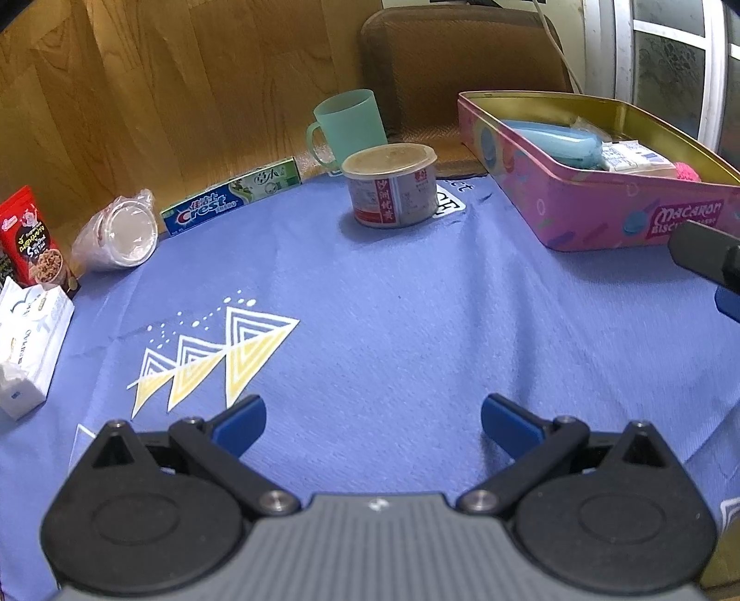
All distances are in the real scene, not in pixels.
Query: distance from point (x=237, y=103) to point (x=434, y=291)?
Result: 41.7 cm
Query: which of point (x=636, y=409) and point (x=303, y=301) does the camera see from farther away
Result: point (x=303, y=301)
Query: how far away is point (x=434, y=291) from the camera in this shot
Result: 23.5 cm
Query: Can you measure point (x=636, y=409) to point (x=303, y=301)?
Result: 23.2 cm
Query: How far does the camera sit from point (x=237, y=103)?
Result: 40.4 cm
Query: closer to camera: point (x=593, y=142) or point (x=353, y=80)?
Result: point (x=593, y=142)
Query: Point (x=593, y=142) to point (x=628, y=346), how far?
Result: 21.5 cm
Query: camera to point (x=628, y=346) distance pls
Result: 17.6 cm
